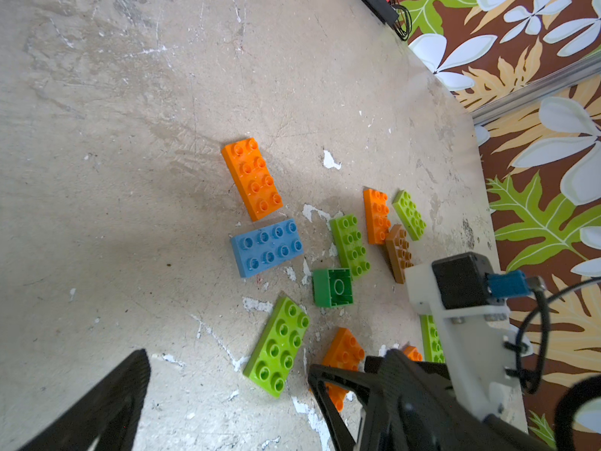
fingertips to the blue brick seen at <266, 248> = 118 millimeters
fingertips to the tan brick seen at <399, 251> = 258 millimeters
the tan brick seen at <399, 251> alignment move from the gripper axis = right: 156 millimeters, then down: 78 millimeters
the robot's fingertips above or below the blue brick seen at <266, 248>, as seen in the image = below
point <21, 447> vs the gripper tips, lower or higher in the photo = lower
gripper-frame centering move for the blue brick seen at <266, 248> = left: 1 millimeter, down: 25 millimeters
